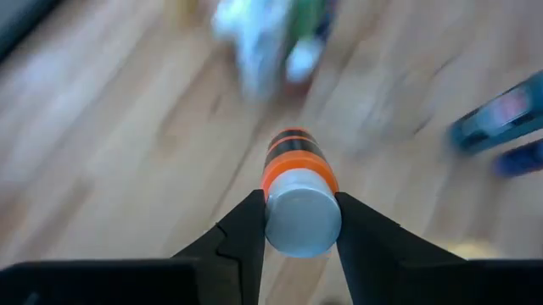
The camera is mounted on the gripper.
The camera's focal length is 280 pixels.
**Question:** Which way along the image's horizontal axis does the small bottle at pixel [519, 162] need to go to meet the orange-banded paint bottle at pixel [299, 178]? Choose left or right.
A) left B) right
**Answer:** A)

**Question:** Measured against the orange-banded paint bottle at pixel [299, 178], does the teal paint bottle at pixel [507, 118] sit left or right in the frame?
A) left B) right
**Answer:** B)

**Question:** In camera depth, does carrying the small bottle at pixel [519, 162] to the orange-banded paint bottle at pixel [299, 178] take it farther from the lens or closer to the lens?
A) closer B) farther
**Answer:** A)

